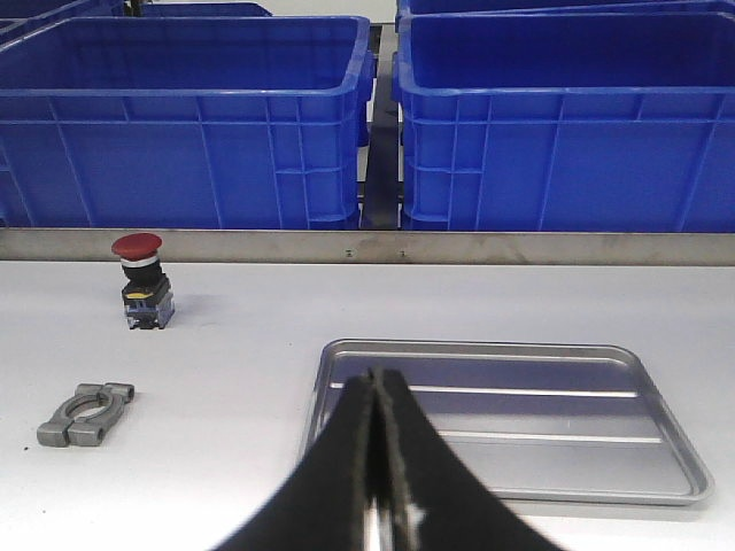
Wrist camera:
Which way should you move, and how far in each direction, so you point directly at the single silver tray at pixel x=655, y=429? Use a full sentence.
Relative to where the gripper currently aims, the single silver tray at pixel x=655, y=429 lies 7.2 inches to the right and 6.2 inches down.
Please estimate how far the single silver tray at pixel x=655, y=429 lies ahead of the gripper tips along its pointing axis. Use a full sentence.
Along the tool axis, the single silver tray at pixel x=655, y=429 sits beyond the tool tip by 8.2 inches.
